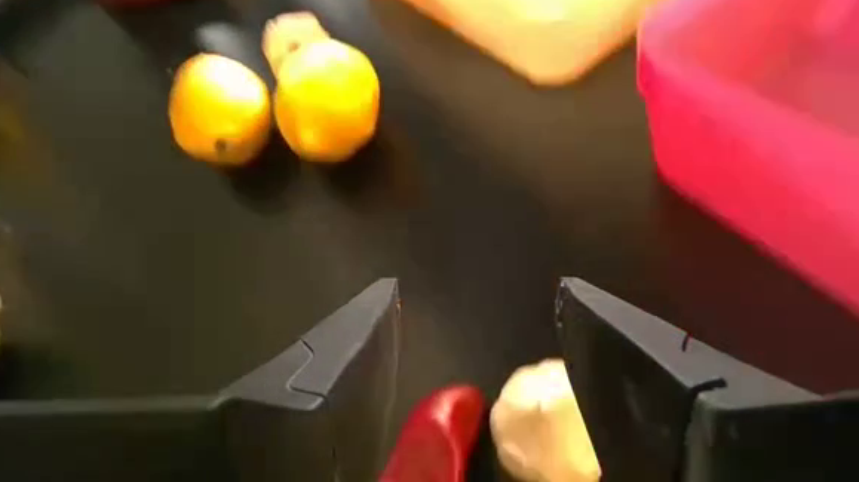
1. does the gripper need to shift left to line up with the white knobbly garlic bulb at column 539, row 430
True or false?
false
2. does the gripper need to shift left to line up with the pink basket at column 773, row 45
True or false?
false
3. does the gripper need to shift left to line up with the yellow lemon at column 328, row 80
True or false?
true
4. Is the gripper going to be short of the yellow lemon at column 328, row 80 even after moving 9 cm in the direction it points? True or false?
true
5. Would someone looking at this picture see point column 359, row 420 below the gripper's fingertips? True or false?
true
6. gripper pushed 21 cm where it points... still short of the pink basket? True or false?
false
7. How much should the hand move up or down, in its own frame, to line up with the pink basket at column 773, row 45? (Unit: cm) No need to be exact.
5 up
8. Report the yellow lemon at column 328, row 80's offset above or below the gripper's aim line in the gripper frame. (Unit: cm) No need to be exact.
4 up
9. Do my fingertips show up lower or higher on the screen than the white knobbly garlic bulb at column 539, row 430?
higher
